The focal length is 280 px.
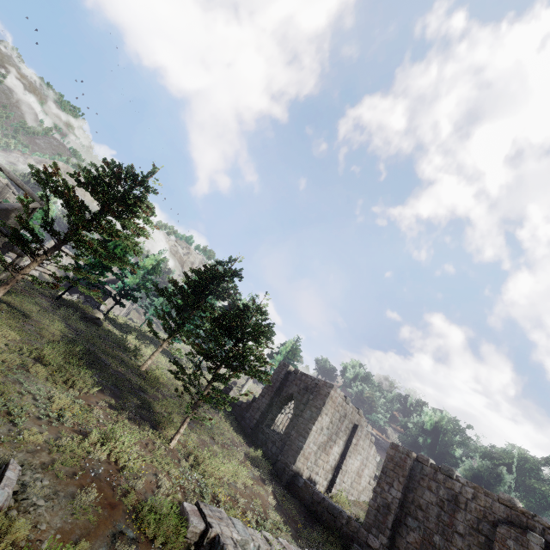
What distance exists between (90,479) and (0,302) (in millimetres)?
13660

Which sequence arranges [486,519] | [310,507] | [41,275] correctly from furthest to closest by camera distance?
1. [41,275]
2. [310,507]
3. [486,519]

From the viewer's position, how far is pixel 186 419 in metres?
12.3

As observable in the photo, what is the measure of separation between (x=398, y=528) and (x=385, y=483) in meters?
1.76

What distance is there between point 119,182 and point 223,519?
15.6 meters

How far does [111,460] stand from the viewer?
28.2 feet

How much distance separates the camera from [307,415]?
19234 mm

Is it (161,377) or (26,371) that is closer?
(26,371)

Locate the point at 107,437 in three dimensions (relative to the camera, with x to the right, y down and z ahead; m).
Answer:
(-5.60, 5.46, 9.22)

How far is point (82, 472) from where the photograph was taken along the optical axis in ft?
23.6

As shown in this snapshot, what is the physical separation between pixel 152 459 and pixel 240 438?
32.3ft

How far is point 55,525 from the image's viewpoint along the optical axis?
5.71 meters

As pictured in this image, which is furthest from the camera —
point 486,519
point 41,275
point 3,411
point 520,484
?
point 41,275

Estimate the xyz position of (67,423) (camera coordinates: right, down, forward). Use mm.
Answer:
(-6881, 4915, 9117)

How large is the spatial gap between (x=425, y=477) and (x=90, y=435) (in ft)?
49.9

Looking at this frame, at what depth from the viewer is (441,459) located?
4447 centimetres

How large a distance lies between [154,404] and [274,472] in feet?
29.4

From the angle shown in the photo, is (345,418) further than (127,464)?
Yes

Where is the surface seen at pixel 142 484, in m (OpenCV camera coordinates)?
(-4.10, 6.46, 8.49)

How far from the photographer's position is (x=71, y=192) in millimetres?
12703

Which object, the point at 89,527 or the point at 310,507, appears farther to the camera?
the point at 310,507

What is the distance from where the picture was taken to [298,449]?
1795 centimetres

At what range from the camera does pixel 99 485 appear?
24.3ft
